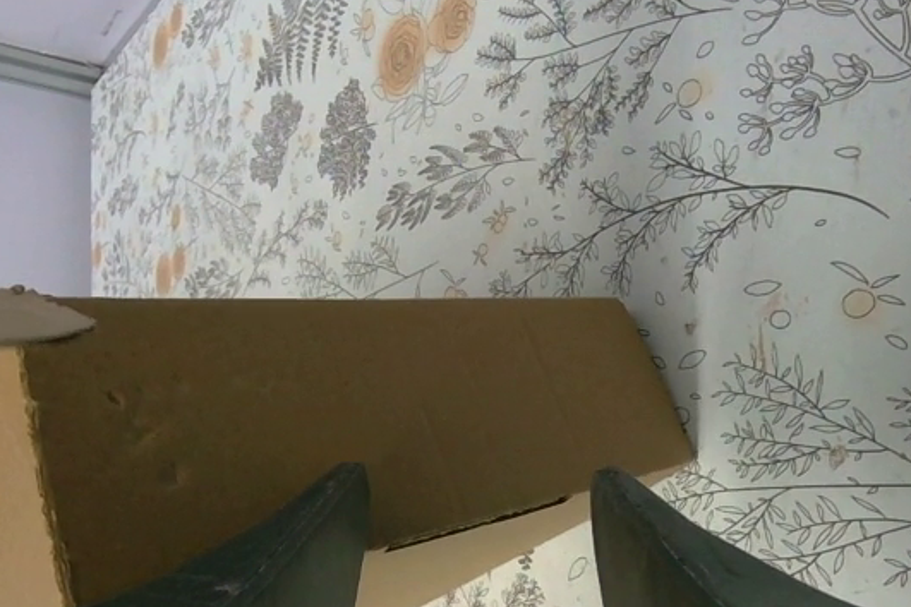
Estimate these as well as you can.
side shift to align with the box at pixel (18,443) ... 7.6 cm to the left
